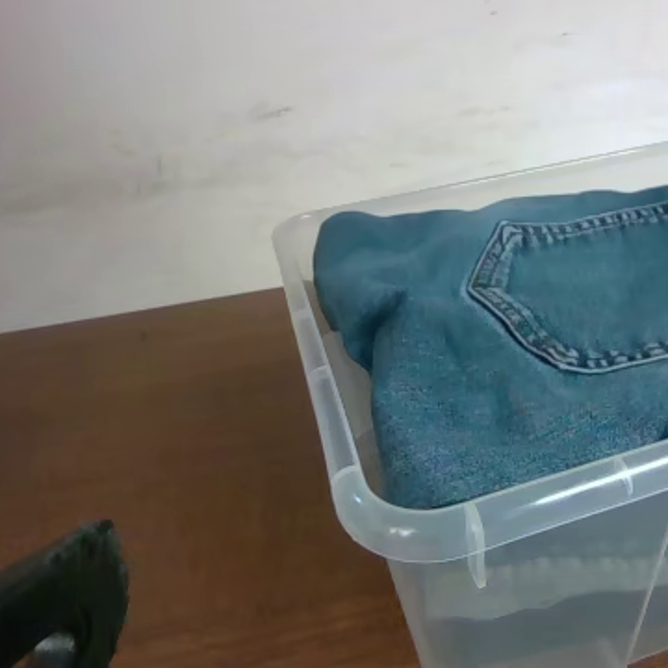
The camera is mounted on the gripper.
**Question:** Left/right offset of the denim at (570, 325) with respect to the end effector?
**Answer:** right by 6.9 cm

**Question:** I'm trying to aim at the container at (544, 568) — tell me the sideways and up/down shift.
**Answer:** right by 3.8 cm and down by 7.0 cm

**Question:** Along the viewing direction, how far away is the denim at (570, 325)?
**Answer:** ~27.9 cm

**Question:** How far is the container beyond where the jaws currently end, along the gripper axis?
**Answer:** ~6.1 cm

